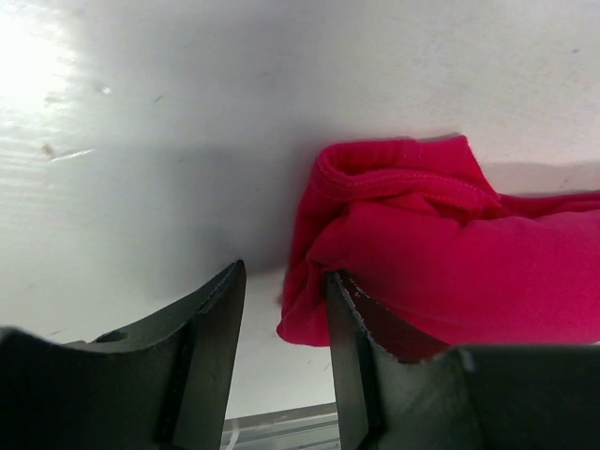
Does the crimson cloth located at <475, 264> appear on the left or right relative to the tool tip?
right
